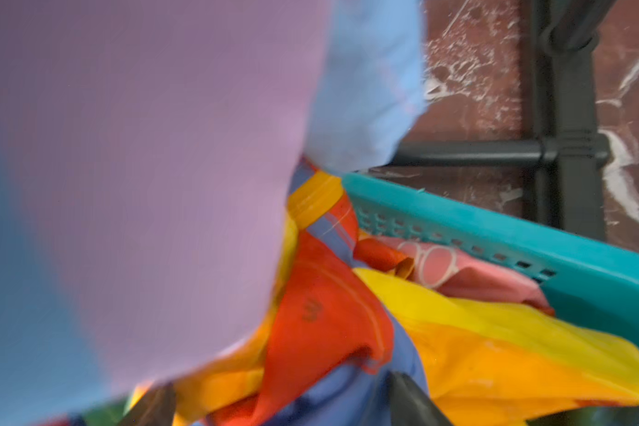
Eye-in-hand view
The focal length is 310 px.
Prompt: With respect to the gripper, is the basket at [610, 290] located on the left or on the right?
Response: Going by the photo, right.

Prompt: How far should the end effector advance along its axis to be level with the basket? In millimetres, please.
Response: 49 mm from the fingertips.

